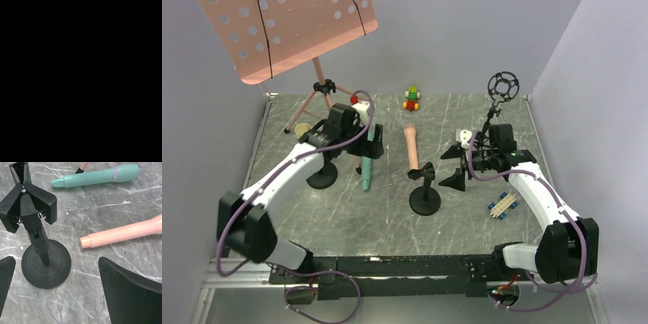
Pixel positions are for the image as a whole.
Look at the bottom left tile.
the salmon pink microphone located at <131, 231> lateral displacement from the fingertips ... 16.2 cm to the right
lateral gap from the gripper to the black stand located at <46, 268> ... 2.6 cm to the left
the empty clip located at <24, 199> lateral offset from the fingertips ... 2.6 cm to the left
depth reading for the salmon pink microphone located at <131, 231> ... 32.5 cm
tool tip to the black stand located at <46, 268> along axis ... 7.7 cm
the empty clip located at <24, 199> offset from fingertips along pointing direction ... 2.9 cm
